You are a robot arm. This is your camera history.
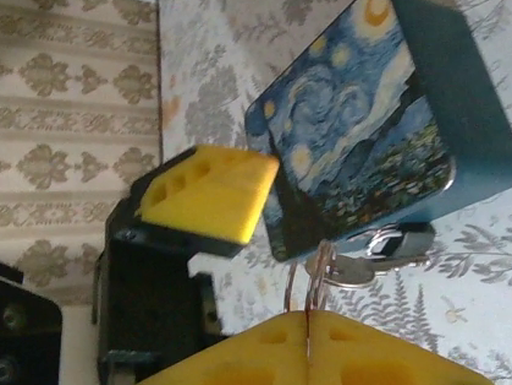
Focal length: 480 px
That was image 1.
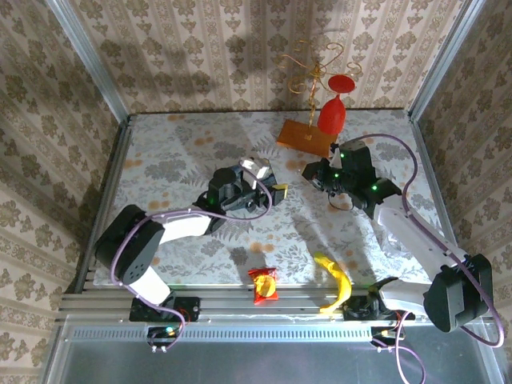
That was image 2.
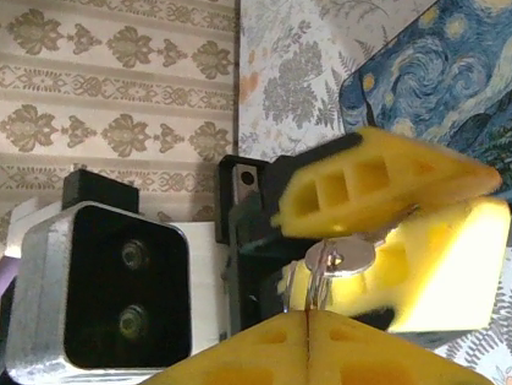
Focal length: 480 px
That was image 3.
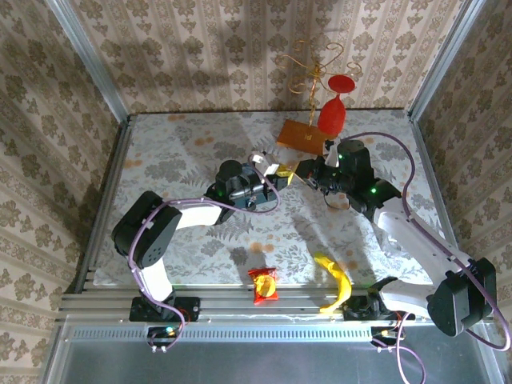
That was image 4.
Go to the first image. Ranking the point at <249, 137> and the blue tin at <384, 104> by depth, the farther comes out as the point at <249, 137>.
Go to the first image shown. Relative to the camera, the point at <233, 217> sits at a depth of 22.6 cm.
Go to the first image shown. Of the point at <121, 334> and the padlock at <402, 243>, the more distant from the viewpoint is the padlock at <402, 243>.
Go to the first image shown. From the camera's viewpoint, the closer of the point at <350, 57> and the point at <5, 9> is the point at <350, 57>.
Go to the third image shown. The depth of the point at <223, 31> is 83.4 cm.
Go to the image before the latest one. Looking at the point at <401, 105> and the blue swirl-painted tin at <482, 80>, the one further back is the point at <401, 105>.
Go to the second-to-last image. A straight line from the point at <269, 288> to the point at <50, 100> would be 65.8 cm long.
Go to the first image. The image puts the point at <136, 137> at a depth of 81.9 cm.
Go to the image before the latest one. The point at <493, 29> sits 24.5 cm from the camera.
